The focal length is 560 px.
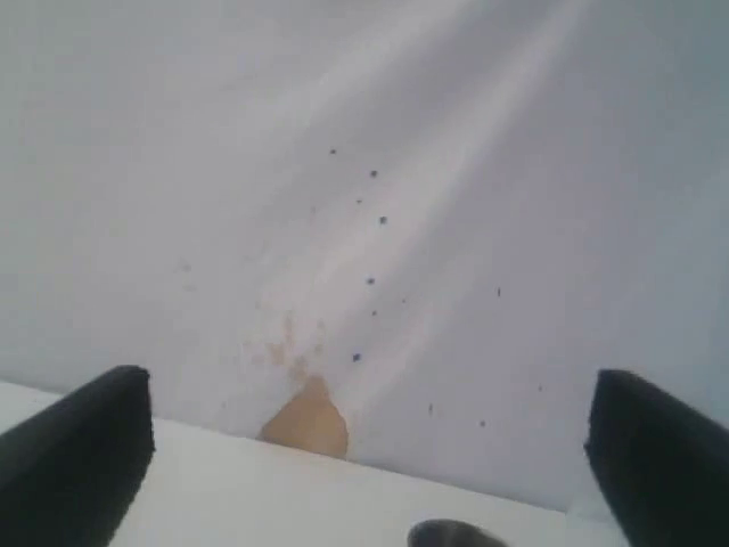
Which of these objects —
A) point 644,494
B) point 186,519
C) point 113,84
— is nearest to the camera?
point 644,494

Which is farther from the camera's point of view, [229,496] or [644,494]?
[229,496]

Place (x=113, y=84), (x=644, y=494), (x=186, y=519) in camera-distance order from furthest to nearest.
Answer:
(x=113, y=84) > (x=186, y=519) > (x=644, y=494)

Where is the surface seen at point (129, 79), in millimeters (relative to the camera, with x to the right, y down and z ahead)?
(-275, -199, 666)

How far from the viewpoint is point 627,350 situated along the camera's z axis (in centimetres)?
73.0

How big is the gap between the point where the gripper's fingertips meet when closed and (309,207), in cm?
58.5

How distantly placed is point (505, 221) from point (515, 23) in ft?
0.77

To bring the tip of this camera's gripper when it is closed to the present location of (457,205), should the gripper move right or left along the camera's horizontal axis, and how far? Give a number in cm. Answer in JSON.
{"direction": "right", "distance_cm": 11.6}

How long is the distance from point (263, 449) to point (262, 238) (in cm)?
26.0

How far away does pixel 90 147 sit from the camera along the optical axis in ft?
2.22

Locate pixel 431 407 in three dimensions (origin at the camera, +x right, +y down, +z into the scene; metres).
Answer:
(0.090, 0.208, 0.737)

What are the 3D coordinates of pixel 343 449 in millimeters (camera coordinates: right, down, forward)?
(-25, 263, 737)

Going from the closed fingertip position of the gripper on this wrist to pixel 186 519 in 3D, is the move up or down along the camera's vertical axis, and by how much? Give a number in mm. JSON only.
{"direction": "down", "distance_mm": 220}

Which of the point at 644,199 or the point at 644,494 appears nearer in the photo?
the point at 644,494

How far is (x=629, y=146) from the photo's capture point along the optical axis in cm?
69.5

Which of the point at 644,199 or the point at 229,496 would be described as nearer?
the point at 229,496

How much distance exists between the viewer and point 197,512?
541mm

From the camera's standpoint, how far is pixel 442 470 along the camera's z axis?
2.457 ft

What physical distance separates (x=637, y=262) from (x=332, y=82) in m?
0.44

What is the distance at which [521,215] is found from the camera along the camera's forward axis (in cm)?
70.3

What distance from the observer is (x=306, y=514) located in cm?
58.4

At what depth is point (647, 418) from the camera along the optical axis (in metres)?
0.10

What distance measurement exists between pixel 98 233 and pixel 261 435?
1.073ft

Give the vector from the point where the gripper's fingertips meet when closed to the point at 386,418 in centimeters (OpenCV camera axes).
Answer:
(3.0, 19.1, 61.7)

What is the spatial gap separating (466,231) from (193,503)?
0.43 metres

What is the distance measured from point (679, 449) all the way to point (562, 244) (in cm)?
65.3

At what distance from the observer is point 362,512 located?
2.015 feet
